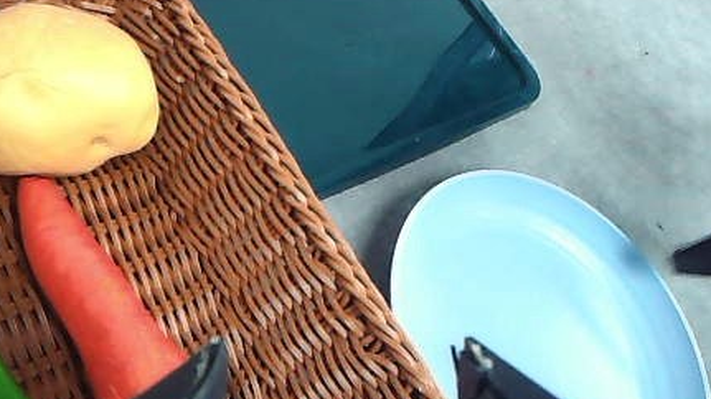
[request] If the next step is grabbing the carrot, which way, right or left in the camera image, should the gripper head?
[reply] left
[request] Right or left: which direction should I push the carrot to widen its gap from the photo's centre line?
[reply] left
